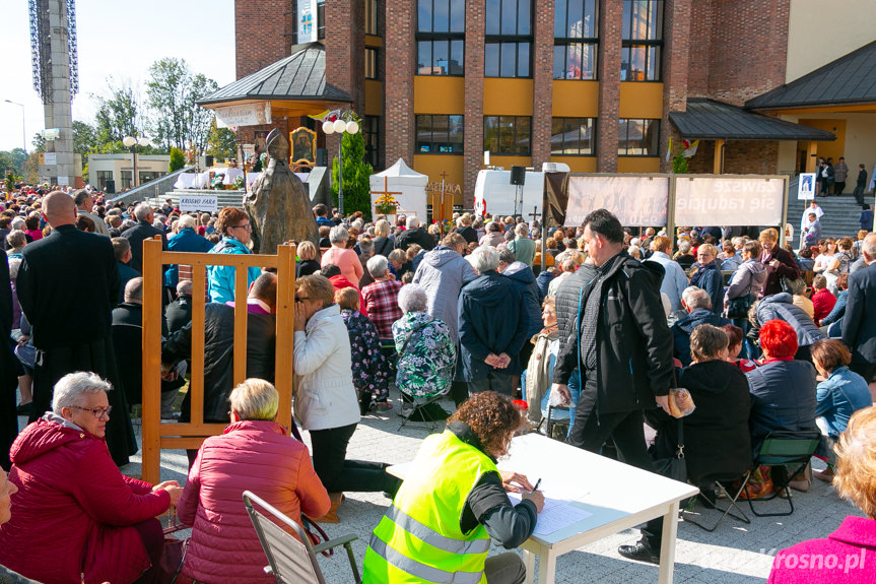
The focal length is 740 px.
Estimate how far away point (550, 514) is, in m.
3.303
